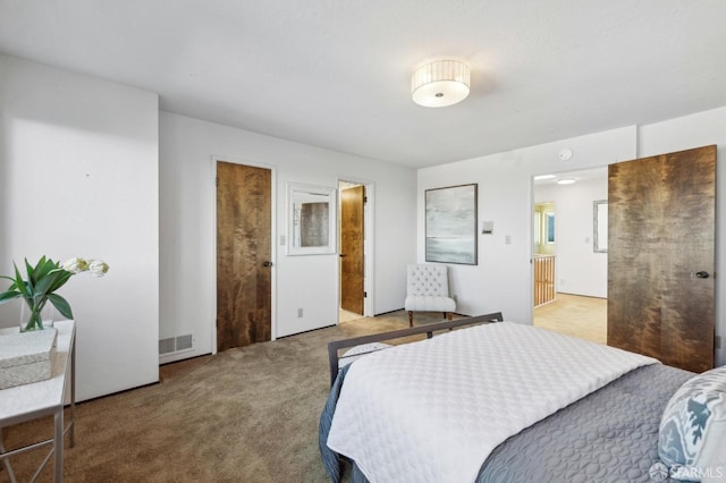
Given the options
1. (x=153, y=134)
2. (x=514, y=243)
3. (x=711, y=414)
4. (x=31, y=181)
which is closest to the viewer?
(x=711, y=414)

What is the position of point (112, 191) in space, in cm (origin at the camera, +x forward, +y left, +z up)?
(241, 190, 38)

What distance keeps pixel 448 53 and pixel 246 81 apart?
148 centimetres

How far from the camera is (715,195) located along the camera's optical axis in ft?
9.16

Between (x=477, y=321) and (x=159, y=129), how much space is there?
327 centimetres

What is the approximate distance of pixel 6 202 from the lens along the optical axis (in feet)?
6.79

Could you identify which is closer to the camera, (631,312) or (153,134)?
(153,134)

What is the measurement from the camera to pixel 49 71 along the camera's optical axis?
2.21 m

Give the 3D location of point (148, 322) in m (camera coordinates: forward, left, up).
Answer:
(2.58, 1.75, -0.66)

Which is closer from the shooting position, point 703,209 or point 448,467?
point 448,467

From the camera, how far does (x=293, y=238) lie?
12.8 feet

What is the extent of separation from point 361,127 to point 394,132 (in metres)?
0.39

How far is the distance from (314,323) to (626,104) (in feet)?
12.9

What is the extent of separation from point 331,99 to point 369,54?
0.73m

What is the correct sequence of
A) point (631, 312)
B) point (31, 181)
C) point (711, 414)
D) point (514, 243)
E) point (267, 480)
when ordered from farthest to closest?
1. point (514, 243)
2. point (631, 312)
3. point (31, 181)
4. point (267, 480)
5. point (711, 414)

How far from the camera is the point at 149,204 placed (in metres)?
2.57

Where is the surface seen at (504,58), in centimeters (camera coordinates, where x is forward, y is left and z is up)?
(206, -92, 119)

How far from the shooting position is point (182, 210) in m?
3.11

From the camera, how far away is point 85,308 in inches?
91.0

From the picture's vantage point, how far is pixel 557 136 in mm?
3664

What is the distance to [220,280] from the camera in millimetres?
3355

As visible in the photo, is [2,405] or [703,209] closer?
[2,405]

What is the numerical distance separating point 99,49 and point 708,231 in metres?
4.87
